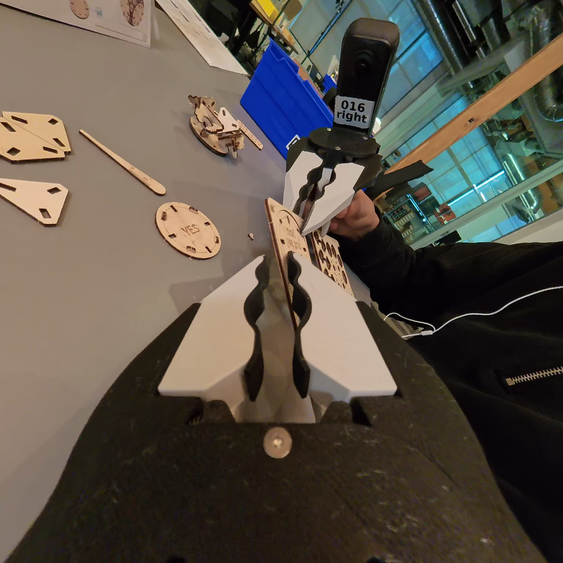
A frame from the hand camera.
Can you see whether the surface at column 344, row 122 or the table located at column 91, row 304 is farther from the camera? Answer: surface at column 344, row 122
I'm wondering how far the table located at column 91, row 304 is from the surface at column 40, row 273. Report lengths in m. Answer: 0.024
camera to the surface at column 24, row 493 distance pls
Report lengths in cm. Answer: 7.7
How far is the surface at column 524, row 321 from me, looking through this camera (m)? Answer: 0.257
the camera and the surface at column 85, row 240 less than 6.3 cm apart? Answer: nope
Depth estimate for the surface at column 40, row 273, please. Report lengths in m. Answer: 0.108
